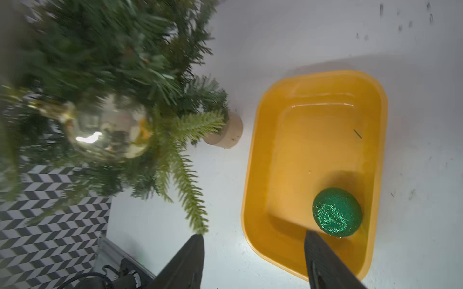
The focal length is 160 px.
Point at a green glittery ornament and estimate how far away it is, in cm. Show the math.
Pixel: (336, 209)
Edges: (321, 228), (353, 196)
Size in the image = √((353 − 321)² + (228 − 196)²) = 45 px
Actual size ≈ 5.4 cm
Distance = focal length × actual size / size in the image = 160 × 5.4 / 45 = 19.2 cm
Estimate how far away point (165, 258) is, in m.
0.393
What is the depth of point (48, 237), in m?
0.503
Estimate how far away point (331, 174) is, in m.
0.241
